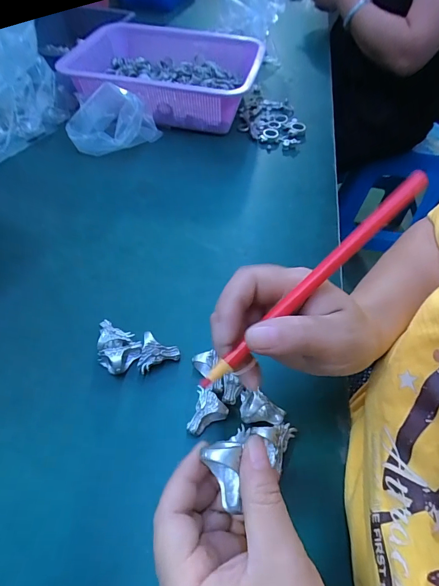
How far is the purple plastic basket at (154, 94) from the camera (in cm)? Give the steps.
Opposite edges: (58, 60), (249, 88)
Actual size parallel to the image plane ~ 32.1 cm
Size in the image = sqrt((249 - 58)**2 + (88 - 60)**2) = 193 px
Focal length ~ 340 px
Depth = focal length * actual size / size in the image = 340 * 32.1 / 193 = 56.5 cm
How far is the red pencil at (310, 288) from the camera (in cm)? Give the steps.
Opposite edges: (204, 388), (425, 173)
Actual size parallel to the image plane ~ 17.1 cm
Size in the image = sqrt((425 - 204)**2 + (388 - 173)**2) = 308 px
Depth = focal length * actual size / size in the image = 340 * 17.1 / 308 = 18.9 cm
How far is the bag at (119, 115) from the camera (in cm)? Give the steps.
Opposite edges: (75, 147), (143, 103)
Actual size parallel to the image plane ~ 11.9 cm
Size in the image = sqrt((143 - 75)**2 + (147 - 103)**2) = 81 px
Depth = focal length * actual size / size in the image = 340 * 11.9 / 81 = 50.0 cm
